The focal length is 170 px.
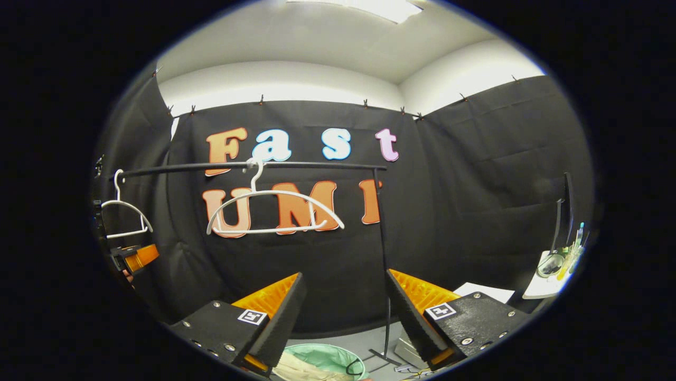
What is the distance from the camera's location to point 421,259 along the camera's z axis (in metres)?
1.09

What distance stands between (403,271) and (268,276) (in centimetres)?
90.5

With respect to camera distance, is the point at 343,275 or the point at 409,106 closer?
the point at 343,275

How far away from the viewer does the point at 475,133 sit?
826mm

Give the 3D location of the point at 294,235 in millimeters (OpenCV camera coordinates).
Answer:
(-247, 252, 878)

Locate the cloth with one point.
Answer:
[298,368]

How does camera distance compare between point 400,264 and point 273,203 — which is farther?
point 400,264

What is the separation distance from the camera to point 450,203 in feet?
3.47

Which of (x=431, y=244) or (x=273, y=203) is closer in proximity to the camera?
(x=273, y=203)

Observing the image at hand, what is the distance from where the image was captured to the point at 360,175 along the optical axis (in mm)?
1020

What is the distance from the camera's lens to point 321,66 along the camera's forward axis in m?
2.00

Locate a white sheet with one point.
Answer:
(486, 291)

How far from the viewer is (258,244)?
81.8cm

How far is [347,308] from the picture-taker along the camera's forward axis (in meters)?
0.91

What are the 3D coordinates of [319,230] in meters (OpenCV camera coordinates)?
(-0.110, 0.230, 0.917)

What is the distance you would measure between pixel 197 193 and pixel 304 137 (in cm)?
77.5

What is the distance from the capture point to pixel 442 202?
43.90 inches

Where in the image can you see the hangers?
[124,216]

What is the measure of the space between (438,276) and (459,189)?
802 millimetres

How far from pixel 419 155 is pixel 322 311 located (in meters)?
1.49
